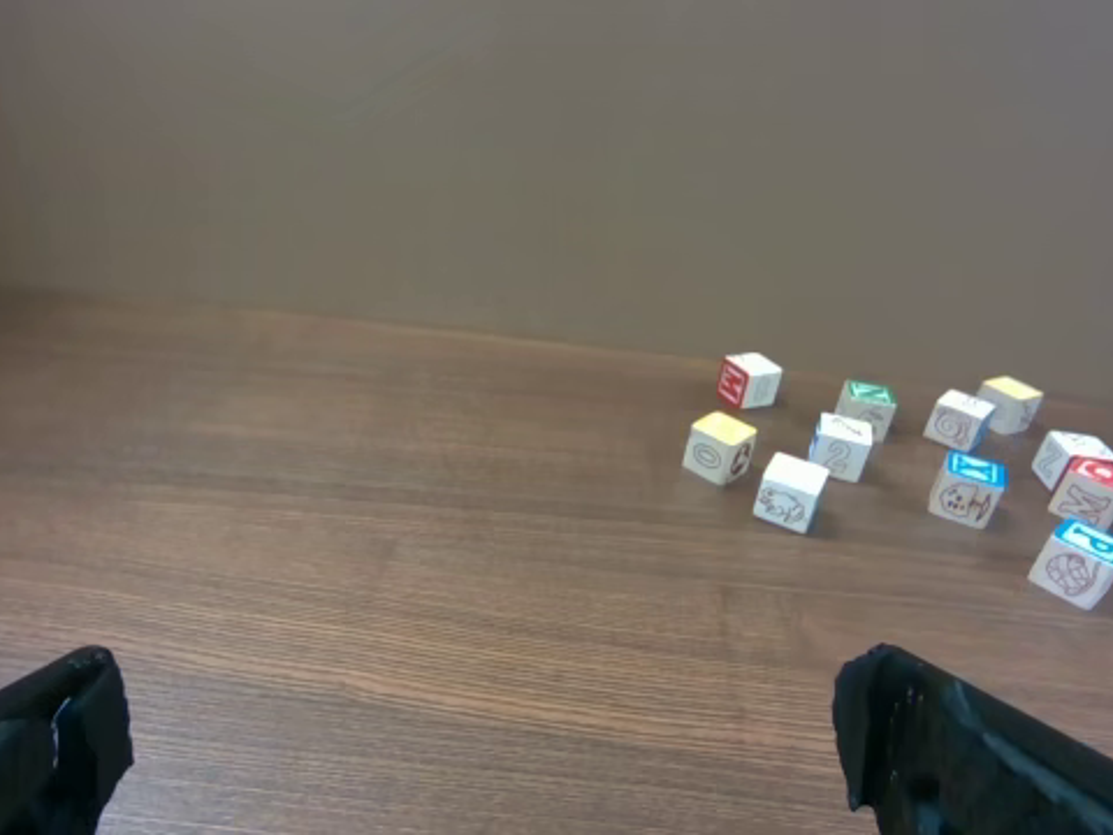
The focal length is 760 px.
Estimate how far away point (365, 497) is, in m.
0.419
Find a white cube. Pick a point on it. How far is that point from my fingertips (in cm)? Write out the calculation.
Where the fingertips would meet: pixel (487, 685), depth ≈ 9.5 cm
White cube: pixel (796, 478), depth ≈ 41.1 cm
Ahead = object depth - fingertip depth = 41.1 - 9.5 = 31.6 cm
Right of the fingertips ≈ 16.6 cm
Down from the fingertips ≈ -0.1 cm
Total distance = sqrt(ahead^2 + right^2 + down^2) = sqrt(31.6^2 + 16.6^2 + (-0.1)^2) = 35.7 cm
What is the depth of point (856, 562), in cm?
39.9
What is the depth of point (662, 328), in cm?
61.2
